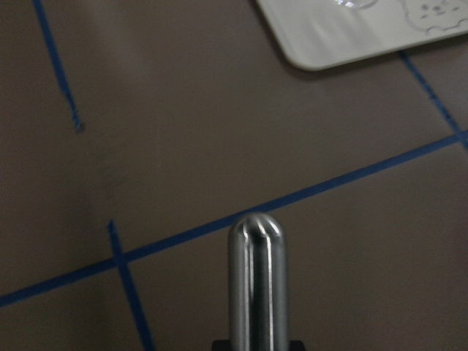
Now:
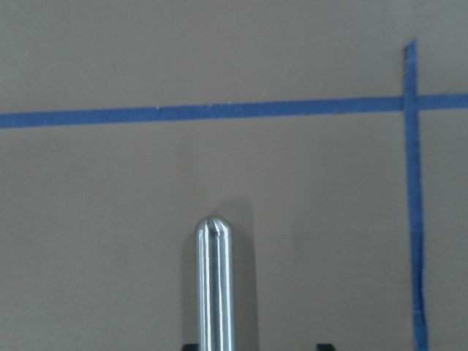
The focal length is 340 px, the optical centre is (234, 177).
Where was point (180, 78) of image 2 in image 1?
out of view
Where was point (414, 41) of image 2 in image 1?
[111, 219]
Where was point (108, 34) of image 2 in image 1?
out of view
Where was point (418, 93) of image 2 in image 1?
[122, 253]
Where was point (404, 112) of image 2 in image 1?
[115, 269]
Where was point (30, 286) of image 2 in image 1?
out of view
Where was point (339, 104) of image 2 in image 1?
[67, 279]
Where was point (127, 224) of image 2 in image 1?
out of view
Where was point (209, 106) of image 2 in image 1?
out of view
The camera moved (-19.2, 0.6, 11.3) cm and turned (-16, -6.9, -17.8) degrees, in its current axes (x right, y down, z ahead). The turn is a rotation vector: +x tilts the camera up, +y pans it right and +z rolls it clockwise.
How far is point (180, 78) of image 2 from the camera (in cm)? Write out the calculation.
Same point in image 1: out of view, so can't triangulate
Depth by eye ≈ 22.7 cm
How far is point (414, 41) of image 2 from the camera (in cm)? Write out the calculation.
Same point in image 1: (111, 219)
Lens distortion: small
Without the rotation = (111, 219) rotated by (16, 6.9, 17.8) degrees = (161, 92)
Parallax in x = 161 − 414 = -253 px
Pixels from centre = 161 − 234 = -73 px
Depth = (focal length × move right − pixels from centre × move ahead) / parallax = (340 × (-19.2) − (-73) × 11.3) / (-253) = (-6528 − (-824.9)) / (-253) = -5703.1 / (-253) = 22.5 cm
